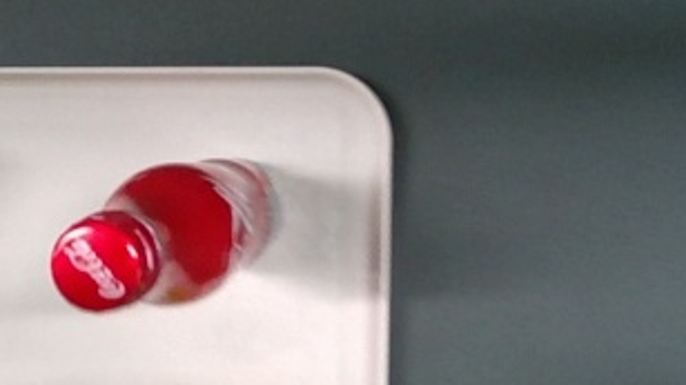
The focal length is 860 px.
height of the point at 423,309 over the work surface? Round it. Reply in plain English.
It's 0 centimetres up.

